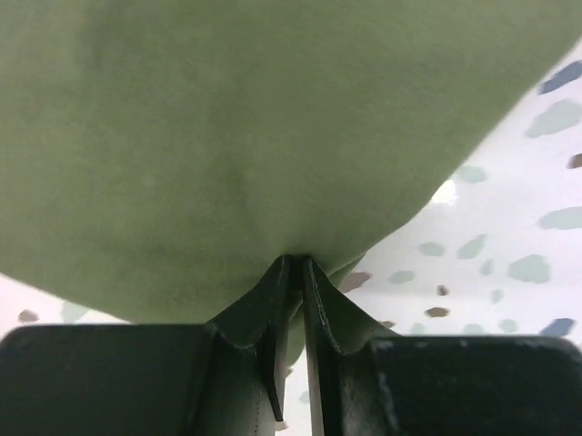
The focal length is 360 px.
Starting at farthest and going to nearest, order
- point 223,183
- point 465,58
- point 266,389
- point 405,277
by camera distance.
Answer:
point 405,277, point 223,183, point 465,58, point 266,389

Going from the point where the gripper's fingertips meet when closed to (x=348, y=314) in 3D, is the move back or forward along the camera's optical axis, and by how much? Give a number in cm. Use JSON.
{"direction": "back", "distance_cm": 6.3}

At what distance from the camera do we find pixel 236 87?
0.13 metres

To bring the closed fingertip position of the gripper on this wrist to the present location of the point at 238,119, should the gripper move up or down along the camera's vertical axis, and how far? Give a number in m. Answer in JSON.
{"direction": "up", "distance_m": 0.056}

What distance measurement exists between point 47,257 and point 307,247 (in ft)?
0.39

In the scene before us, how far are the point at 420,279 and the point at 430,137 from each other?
66 mm

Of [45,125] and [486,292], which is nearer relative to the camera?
[45,125]

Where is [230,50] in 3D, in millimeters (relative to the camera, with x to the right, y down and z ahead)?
(-23, -60, 122)

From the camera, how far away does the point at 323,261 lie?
0.15 metres

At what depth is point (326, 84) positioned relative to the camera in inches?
4.89

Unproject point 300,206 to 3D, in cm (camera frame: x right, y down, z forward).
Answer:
(0.1, -0.7, 14.0)

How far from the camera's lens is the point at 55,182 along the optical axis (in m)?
0.14

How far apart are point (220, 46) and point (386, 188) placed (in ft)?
0.26

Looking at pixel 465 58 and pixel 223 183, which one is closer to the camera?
pixel 465 58

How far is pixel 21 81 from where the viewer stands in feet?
0.42

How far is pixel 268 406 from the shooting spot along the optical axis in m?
0.08

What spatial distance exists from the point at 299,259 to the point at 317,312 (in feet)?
0.20

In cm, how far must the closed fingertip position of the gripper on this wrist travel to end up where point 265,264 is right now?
1.3

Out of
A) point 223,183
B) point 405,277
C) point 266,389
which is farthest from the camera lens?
point 405,277

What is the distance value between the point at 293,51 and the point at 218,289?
101 millimetres

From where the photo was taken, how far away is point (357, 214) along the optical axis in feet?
0.47

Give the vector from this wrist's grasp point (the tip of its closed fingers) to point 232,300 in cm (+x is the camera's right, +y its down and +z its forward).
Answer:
(-2.8, 1.7, 1.1)

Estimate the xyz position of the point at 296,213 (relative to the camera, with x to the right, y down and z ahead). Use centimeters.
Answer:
(-0.1, -0.4, 14.1)

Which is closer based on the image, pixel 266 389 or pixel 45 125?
pixel 266 389

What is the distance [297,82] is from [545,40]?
0.08 metres

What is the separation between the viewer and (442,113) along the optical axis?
0.414 ft

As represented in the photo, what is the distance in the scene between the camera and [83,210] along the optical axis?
148 millimetres
